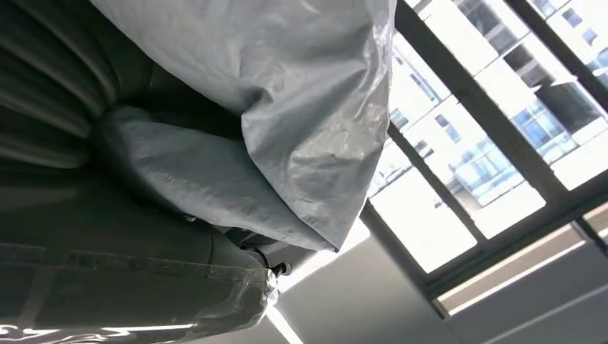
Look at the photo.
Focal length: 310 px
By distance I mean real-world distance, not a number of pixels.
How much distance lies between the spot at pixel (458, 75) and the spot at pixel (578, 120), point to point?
2.8 ft
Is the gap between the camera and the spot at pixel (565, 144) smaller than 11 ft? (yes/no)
yes
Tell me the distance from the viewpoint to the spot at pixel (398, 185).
8.3 ft
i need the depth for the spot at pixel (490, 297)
7.4 ft
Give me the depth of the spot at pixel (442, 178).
8.0 ft
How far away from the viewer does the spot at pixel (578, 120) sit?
7.1 ft
